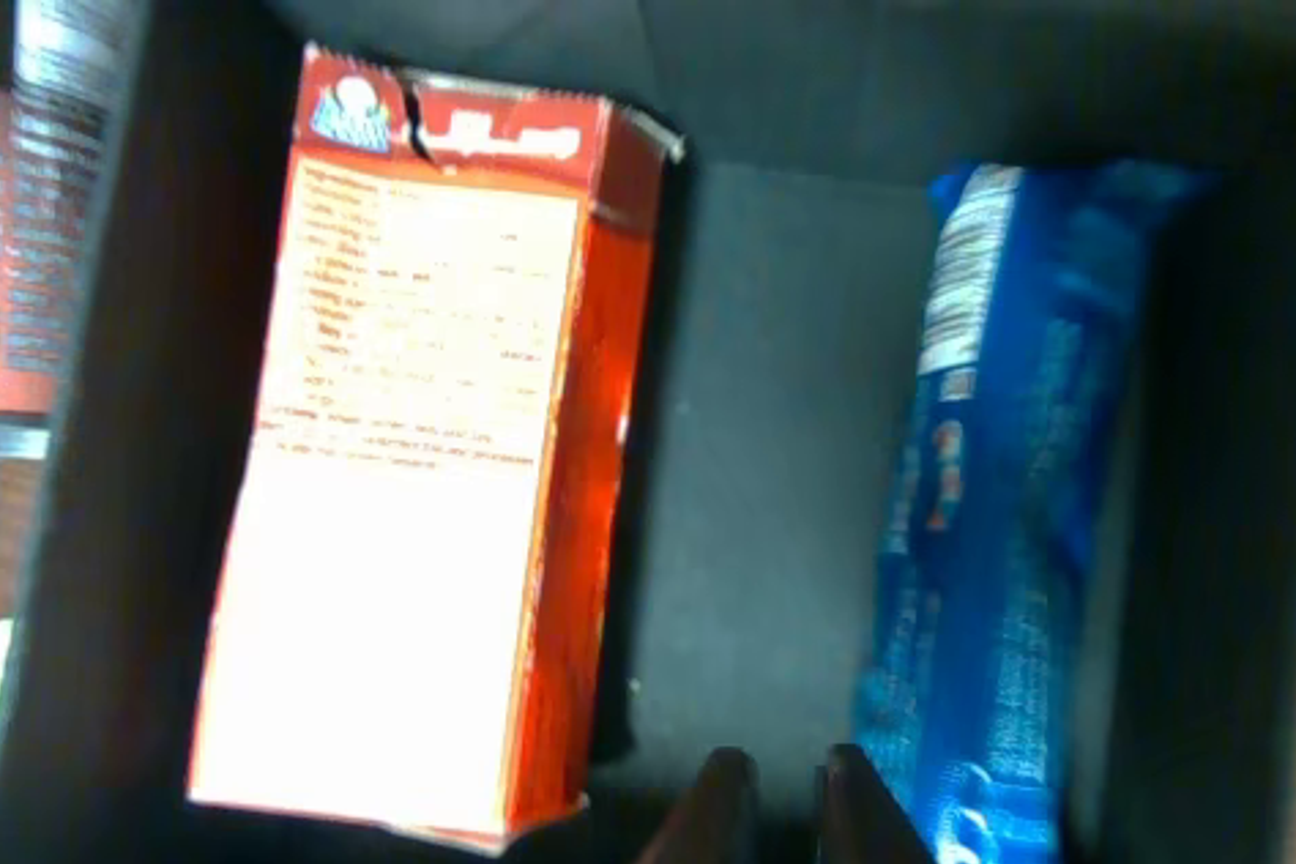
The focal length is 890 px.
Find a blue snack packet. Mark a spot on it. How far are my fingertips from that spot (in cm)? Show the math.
Where the fingertips would meet: pixel (774, 814), depth ≈ 9.5 cm
Blue snack packet: pixel (1048, 231), depth ≈ 17.9 cm
Ahead = object depth - fingertip depth = 17.9 - 9.5 = 8.4 cm
Right of the fingertips ≈ 5.5 cm
Down from the fingertips ≈ -8.7 cm
Distance = sqrt(ahead^2 + right^2 + down^2) = sqrt(8.4^2 + 5.5^2 + (-8.7)^2) = 13.3 cm
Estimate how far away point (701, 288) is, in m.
0.211
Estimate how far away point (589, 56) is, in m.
0.157
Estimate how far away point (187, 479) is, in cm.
15.9
